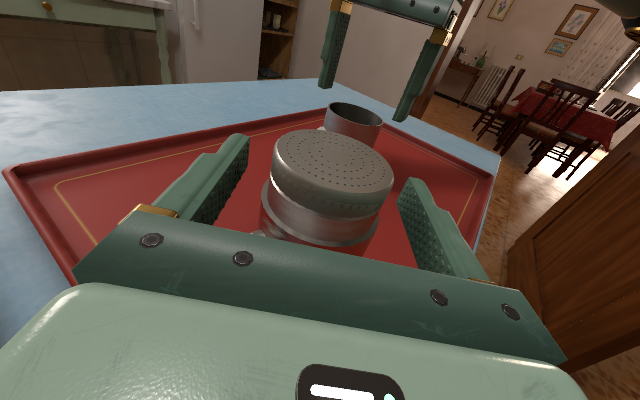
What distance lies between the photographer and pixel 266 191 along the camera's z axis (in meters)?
0.14

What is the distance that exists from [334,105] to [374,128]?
6.6 centimetres

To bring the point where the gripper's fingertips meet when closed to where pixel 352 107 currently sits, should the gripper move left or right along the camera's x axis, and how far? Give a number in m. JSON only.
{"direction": "right", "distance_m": 0.037}

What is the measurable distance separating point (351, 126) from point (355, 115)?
67 mm

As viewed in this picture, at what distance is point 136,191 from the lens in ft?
0.71

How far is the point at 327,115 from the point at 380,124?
2.41 inches

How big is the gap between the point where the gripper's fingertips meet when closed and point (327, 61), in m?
0.18

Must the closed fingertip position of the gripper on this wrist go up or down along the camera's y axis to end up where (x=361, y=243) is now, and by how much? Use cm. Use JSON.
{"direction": "down", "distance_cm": 3.9}

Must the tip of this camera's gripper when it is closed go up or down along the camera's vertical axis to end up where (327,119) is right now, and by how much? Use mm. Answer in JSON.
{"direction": "up", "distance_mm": 75}

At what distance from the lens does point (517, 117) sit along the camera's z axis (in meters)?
3.19

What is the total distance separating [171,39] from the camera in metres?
1.44

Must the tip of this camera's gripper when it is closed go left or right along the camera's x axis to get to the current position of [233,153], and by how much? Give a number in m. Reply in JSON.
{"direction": "left", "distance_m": 0.047}

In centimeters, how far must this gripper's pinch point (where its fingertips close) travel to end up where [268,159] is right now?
17.6

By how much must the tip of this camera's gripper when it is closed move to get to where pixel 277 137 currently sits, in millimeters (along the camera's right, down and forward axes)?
(-67, -73, 211)

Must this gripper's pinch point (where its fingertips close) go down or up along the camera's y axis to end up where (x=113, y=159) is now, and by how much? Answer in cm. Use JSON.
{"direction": "up", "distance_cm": 2.1}

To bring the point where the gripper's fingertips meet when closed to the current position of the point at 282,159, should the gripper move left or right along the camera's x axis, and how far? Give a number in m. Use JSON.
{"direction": "left", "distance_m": 0.021}

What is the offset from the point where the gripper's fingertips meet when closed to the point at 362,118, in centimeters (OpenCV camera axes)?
(5.0, -8.9, 17.4)

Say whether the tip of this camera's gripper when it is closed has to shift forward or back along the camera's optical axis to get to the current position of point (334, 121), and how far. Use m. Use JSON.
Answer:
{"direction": "forward", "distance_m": 0.125}

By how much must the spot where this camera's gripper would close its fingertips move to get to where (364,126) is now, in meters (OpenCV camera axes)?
(0.043, -0.062, 0.118)

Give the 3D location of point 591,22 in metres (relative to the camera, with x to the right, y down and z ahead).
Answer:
(4.523, -2.957, 4.159)
